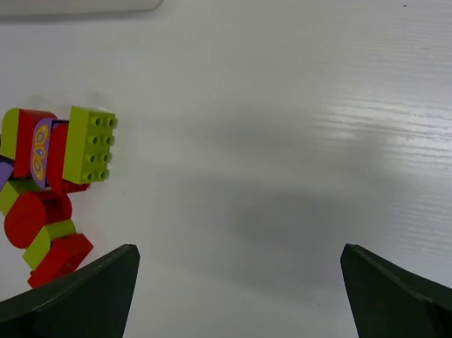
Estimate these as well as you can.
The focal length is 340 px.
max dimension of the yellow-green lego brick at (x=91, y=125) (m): 0.063
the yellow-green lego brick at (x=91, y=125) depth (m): 0.283
